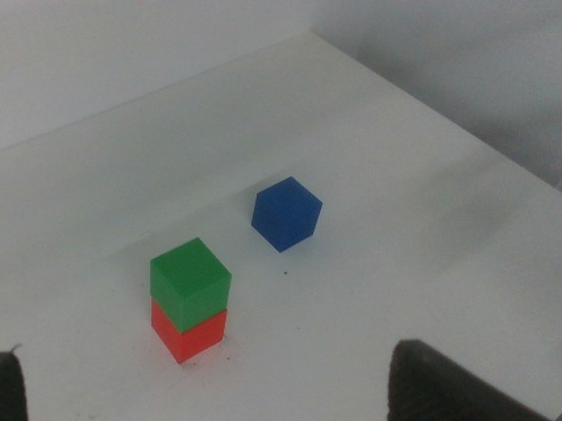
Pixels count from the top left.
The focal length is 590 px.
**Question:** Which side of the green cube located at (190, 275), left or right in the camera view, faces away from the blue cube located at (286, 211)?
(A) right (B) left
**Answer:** B

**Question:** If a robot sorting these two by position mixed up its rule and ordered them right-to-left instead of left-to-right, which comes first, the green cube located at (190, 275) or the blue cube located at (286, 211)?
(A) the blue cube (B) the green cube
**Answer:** A

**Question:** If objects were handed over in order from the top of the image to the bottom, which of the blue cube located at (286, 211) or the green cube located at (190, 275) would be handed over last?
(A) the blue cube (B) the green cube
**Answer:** B

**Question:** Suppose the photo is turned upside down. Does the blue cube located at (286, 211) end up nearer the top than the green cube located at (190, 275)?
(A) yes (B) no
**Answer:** B

